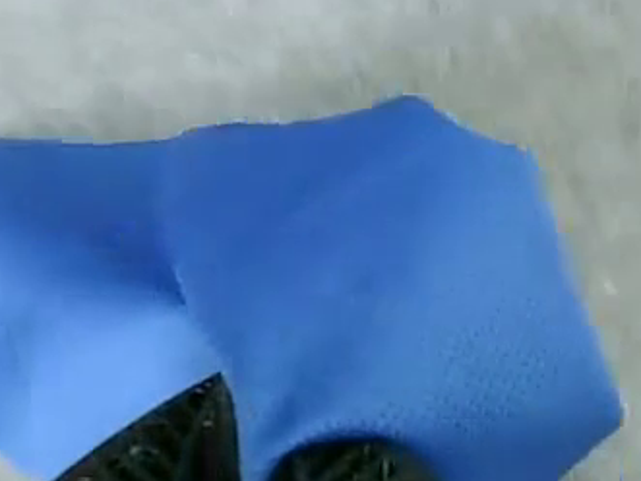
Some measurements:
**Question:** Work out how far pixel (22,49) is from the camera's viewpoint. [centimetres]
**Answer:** 29.3 cm

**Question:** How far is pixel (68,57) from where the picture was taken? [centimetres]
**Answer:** 29.5 cm

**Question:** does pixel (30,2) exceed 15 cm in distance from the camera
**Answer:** yep

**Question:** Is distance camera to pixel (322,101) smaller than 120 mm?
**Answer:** nope

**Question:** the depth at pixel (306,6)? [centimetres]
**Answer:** 30.6 cm

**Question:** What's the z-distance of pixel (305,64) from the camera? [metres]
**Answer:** 0.304 m

